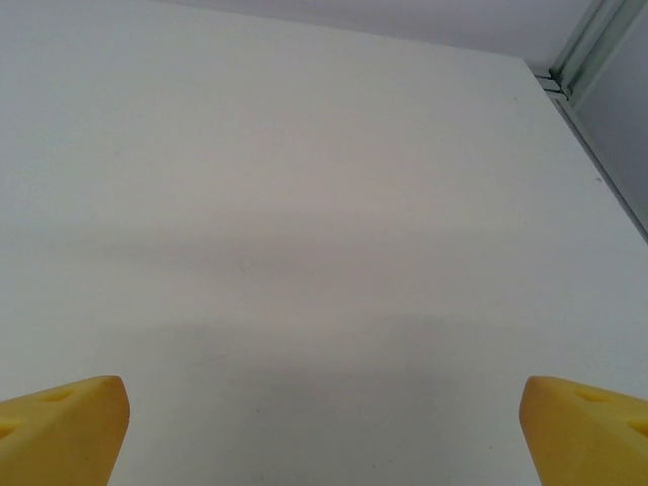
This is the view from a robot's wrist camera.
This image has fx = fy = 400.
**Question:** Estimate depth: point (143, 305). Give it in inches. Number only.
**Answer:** 7.4

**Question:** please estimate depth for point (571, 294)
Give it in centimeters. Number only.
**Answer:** 22.6

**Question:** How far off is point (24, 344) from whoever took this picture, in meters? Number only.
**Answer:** 0.169

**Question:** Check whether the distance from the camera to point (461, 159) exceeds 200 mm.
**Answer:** Yep.

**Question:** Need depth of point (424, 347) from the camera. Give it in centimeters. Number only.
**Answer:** 19.3

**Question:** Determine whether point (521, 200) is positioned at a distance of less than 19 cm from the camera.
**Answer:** Nope.

